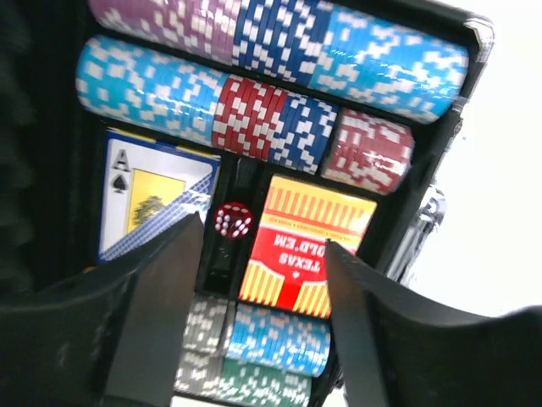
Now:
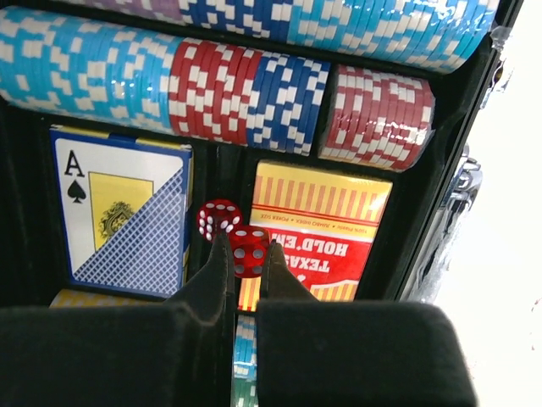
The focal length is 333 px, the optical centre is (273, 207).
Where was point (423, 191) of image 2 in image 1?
[400, 211]
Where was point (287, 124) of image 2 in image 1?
[302, 148]
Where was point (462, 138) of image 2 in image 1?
[432, 173]
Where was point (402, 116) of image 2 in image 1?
[389, 152]
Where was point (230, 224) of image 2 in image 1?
[243, 223]
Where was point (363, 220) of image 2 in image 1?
[351, 230]
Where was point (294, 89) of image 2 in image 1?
[310, 123]
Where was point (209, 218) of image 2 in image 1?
[227, 216]
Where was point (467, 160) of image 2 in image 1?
[436, 191]
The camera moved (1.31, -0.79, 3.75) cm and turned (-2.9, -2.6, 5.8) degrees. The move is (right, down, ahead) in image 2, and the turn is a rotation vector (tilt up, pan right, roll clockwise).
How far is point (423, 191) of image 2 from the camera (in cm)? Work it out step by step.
Match in image 1: (400, 211)
Lens distortion: small
Without the rotation = (400, 211) rotated by (2.9, 2.6, -5.8) degrees = (417, 180)
Shift in y = 180 − 191 = -11 px
Pixels from centre = 180 − 207 = -27 px
Depth = (focal length × move down − pixels from centre × move ahead) / shift = (333 × (-0.79) − (-27) × 3.75) / (-11) = (-263.07 − (-101.25)) / (-11) = -161.82 / (-11) = 14.7 cm
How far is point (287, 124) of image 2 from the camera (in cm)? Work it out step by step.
Match in image 1: (302, 148)
Lens distortion: small
Without the rotation = (302, 148) rotated by (2.9, 2.6, -5.8) degrees = (311, 127)
Shift in x = 311 − 287 = 24 px
Pixels from centre = 311 − 273 = 38 px
Depth = (focal length × move right − pixels from centre × move ahead) / shift = (333 × 1.31 − 38 × 3.75) / 24 = (436.23 − 142.5) / 24 = 293.73 / 24 = 12.2 cm
